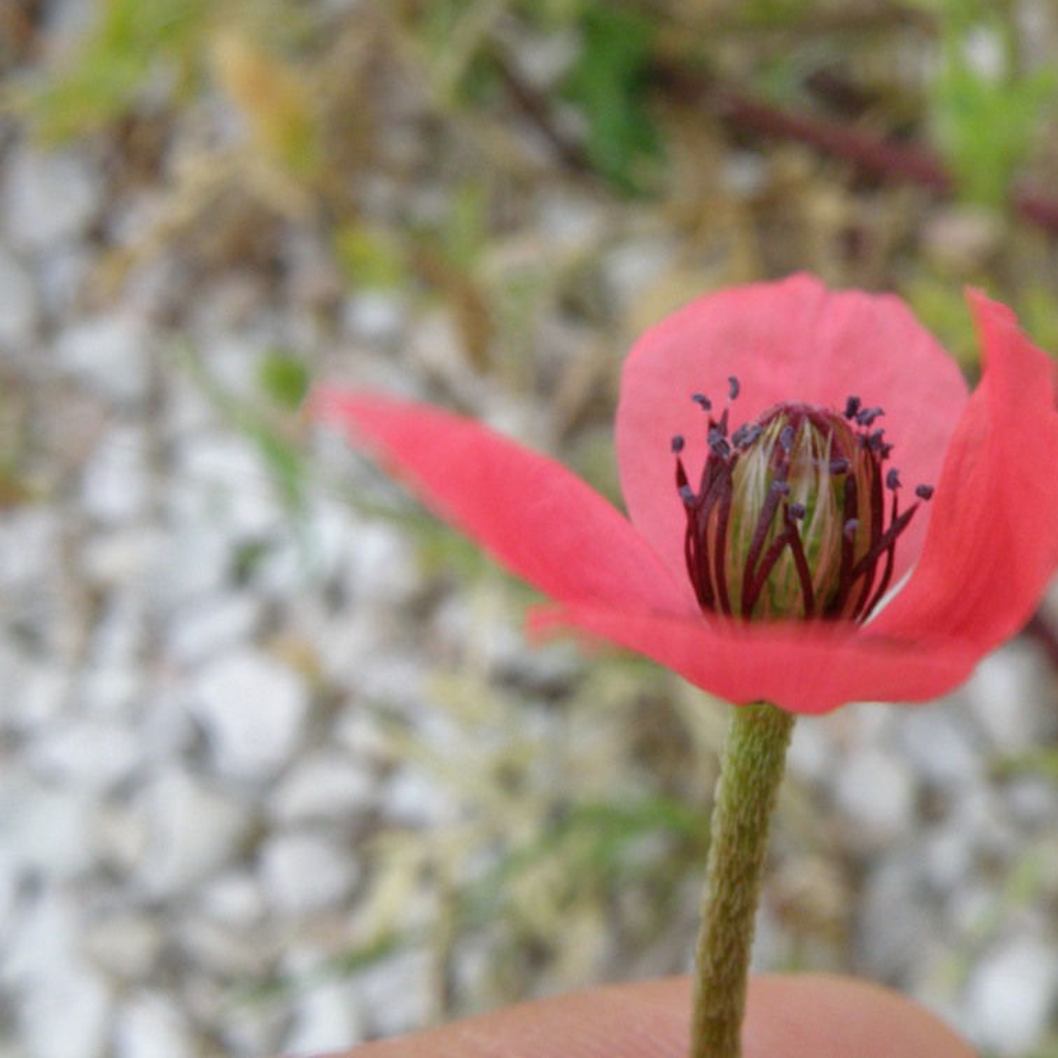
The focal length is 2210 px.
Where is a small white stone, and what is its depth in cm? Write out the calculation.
Position in the image: (249, 713)
Edge pixels: (234, 652), (266, 776)
Size in the image = sqrt((266 - 234)**2 + (776 - 652)**2) = 128 px
Real size ~ 1.2 cm
Depth = focal length * real size / size in the image = 2210 * 1.2 / 128 = 20.7 cm
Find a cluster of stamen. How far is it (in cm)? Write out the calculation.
Position in the image: (792, 514)
Edge pixels: (687, 536), (931, 487)
Size in the image = sqrt((931 - 687)**2 + (536 - 487)**2) = 249 px
Real size ~ 1.3 cm
Depth = focal length * real size / size in the image = 2210 * 1.3 / 249 = 11.5 cm
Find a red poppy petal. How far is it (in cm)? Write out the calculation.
Position in the image: (778, 657)
Edge pixels: (533, 627), (963, 679)
Size in the image = sqrt((963 - 533)**2 + (679 - 627)**2) = 433 px
Real size ~ 2.0 cm
Depth = focal length * real size / size in the image = 2210 * 2.0 / 433 = 10.2 cm
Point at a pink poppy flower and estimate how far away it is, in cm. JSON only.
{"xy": [778, 500], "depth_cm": 11.1}
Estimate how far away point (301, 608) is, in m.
0.213
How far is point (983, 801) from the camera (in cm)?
21.2
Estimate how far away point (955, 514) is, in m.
0.106
